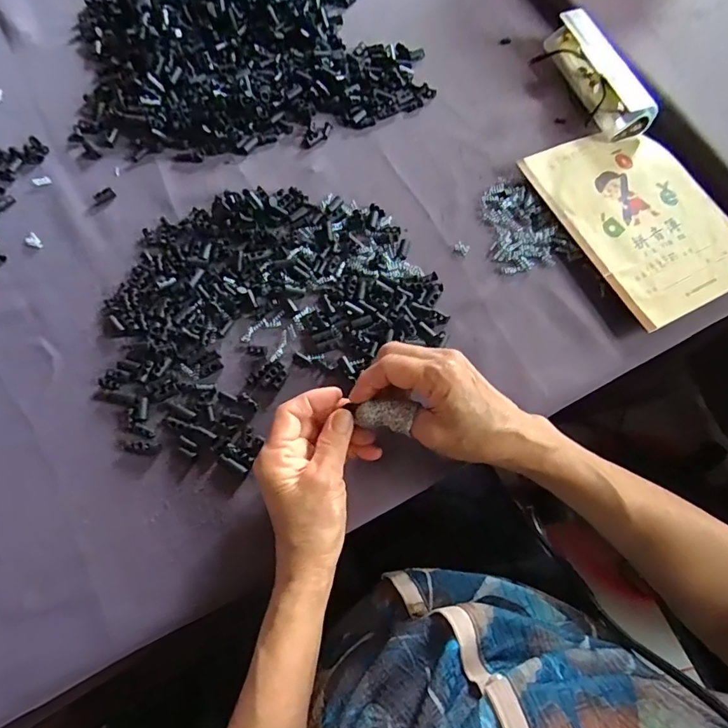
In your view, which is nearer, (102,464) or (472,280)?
(102,464)

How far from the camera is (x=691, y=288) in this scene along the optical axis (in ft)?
1.310

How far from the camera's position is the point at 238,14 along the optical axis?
543 mm

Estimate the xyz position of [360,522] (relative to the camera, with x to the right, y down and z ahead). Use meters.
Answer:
(-0.001, 0.117, 0.338)

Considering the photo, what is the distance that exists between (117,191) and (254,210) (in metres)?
0.134

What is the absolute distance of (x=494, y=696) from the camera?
8.93 inches

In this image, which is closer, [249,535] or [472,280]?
[249,535]

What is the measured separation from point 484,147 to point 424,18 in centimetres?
19.7

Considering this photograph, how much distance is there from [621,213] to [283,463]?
0.382 metres

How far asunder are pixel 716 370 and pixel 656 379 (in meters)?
0.094

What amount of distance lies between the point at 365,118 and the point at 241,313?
0.811 ft

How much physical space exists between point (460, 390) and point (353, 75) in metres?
0.388

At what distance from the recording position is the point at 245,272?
43.2cm

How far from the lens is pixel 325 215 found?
0.457 metres

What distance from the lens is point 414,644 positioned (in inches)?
11.41

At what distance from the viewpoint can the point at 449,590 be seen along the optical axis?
13.14 inches

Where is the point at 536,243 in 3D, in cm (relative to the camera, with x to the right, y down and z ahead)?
(16.3, -11.1, 43.4)

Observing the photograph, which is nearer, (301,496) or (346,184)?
(301,496)

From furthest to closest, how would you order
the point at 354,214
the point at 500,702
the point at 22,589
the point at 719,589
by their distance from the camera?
the point at 354,214, the point at 22,589, the point at 719,589, the point at 500,702

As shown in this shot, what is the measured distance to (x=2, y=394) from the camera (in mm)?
406

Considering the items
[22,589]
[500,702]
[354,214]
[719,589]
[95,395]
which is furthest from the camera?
[354,214]

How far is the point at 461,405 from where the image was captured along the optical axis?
0.295 meters

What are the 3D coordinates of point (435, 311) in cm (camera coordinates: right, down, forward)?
(6.4, -4.4, 41.0)
